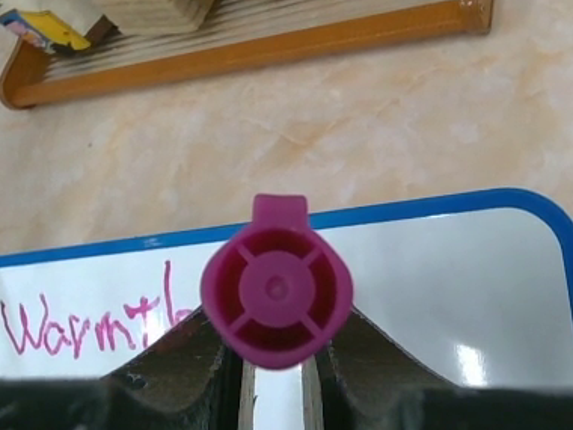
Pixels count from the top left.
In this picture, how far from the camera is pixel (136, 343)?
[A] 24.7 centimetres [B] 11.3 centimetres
[A]

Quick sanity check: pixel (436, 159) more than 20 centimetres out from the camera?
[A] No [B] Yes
[B]

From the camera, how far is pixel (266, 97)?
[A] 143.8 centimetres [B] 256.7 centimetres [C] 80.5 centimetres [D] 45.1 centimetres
[D]

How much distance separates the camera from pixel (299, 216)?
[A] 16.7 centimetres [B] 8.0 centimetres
[B]

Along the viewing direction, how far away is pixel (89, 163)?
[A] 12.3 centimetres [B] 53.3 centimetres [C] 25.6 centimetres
[B]

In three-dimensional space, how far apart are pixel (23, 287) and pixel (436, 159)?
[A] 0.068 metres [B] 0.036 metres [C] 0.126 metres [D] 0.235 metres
[D]

